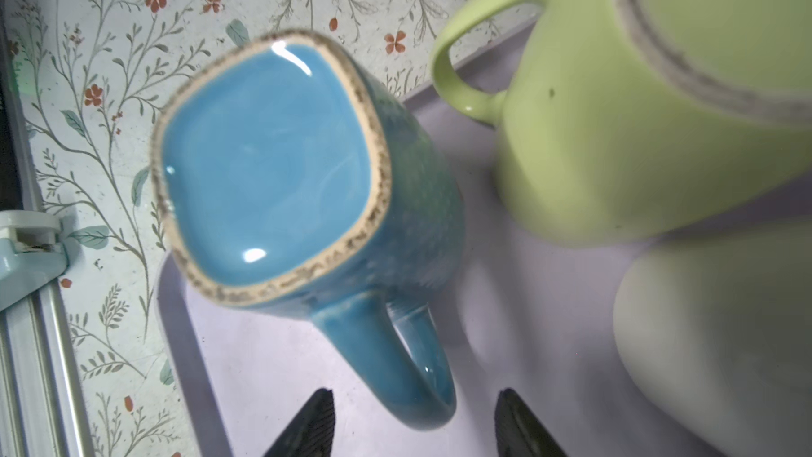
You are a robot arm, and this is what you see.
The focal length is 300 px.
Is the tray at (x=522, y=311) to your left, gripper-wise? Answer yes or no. No.
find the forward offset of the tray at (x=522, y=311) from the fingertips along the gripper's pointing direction Around 2.1 inches forward.
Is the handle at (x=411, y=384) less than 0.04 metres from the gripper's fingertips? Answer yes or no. Yes.
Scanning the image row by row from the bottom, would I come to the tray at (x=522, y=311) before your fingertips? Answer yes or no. No.
